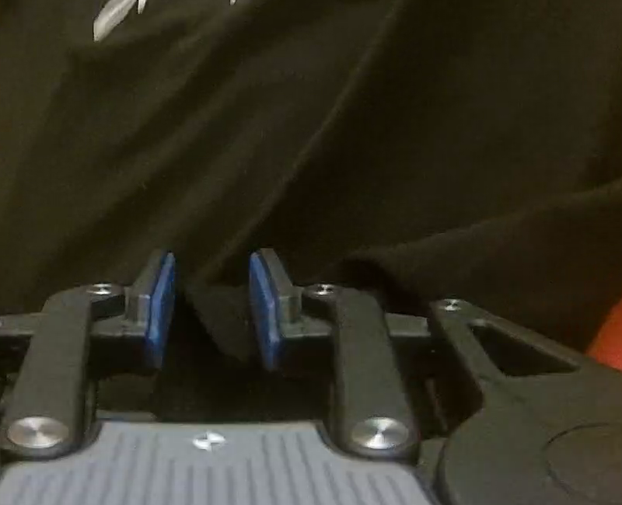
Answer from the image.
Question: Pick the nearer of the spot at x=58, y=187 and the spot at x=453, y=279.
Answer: the spot at x=453, y=279

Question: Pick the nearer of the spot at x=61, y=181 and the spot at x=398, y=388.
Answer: the spot at x=398, y=388

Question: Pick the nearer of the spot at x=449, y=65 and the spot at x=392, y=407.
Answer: the spot at x=392, y=407

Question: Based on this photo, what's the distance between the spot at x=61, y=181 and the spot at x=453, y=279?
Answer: 25.0 centimetres

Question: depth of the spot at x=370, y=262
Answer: 13.7 centimetres

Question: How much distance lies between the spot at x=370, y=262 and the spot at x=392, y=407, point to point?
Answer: 6.9 centimetres

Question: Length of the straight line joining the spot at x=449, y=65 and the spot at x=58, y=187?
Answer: 23.4 centimetres

